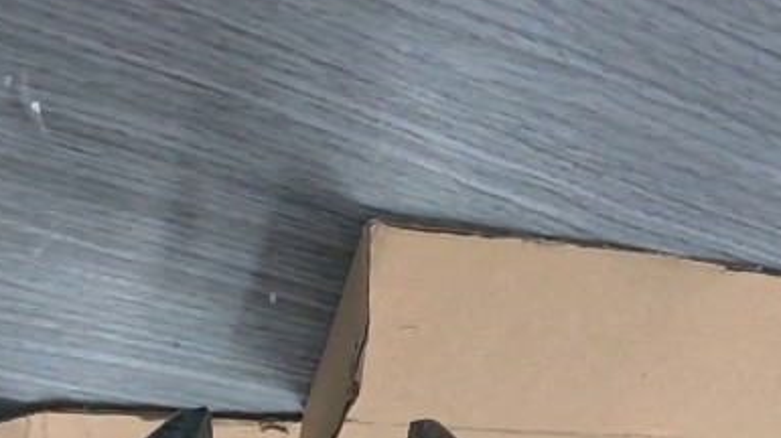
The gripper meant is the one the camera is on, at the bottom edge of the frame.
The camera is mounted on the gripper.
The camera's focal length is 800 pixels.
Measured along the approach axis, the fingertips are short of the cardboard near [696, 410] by 5.2 centimeters.
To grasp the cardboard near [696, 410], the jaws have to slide right.
